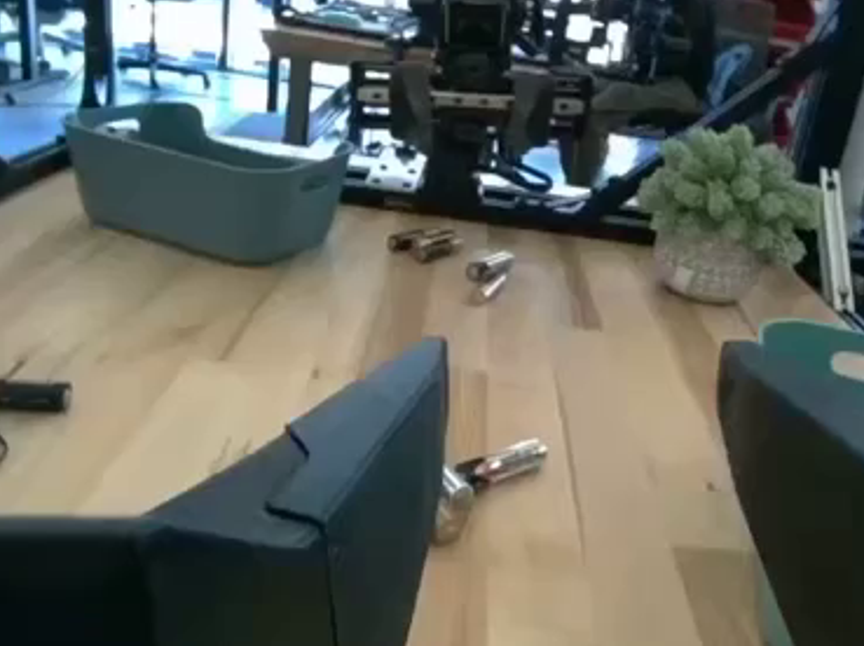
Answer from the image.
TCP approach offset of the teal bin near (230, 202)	37 cm
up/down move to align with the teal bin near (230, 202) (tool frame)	down by 9 cm
